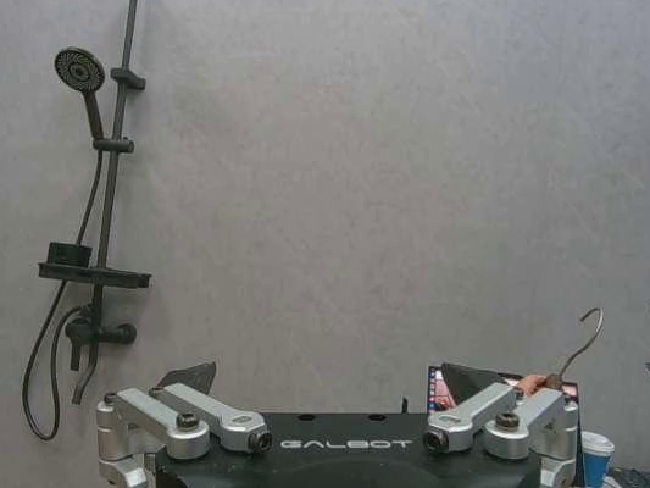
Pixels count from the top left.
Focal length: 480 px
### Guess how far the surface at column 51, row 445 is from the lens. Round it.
4 ft

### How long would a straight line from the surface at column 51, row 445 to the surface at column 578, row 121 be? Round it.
6 ft

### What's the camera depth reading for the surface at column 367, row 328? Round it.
4 ft

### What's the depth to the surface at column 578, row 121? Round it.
4 ft

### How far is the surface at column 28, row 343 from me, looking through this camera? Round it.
4 ft

